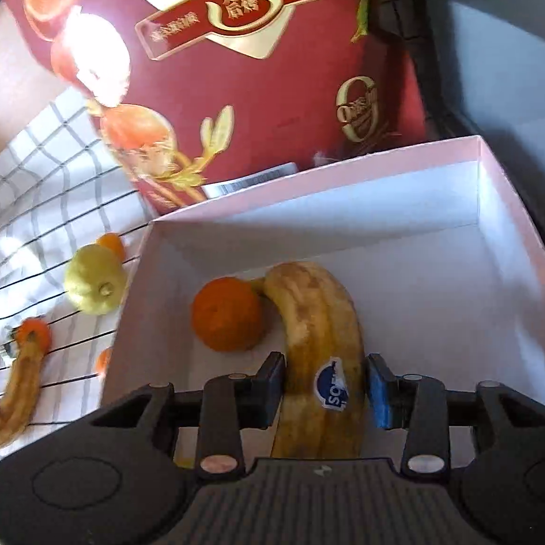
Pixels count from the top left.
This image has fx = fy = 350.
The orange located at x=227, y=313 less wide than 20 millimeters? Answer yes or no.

no

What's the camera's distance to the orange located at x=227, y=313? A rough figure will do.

Maybe 181 millimeters.

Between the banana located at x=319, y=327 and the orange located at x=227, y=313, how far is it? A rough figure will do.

I'd say 54 millimeters.

